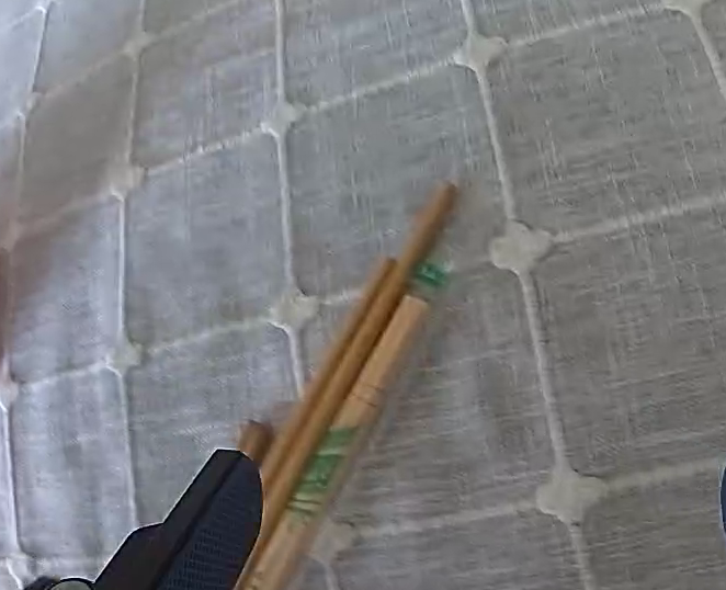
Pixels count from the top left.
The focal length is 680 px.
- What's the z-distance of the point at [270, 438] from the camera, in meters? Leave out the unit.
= 0.200
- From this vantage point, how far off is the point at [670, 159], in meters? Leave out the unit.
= 0.172
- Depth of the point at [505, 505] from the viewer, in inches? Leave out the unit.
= 6.6
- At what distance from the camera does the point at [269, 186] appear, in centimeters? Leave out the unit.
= 22.5
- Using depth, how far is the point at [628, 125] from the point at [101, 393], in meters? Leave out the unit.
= 0.199
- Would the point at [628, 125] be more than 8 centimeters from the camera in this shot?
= yes
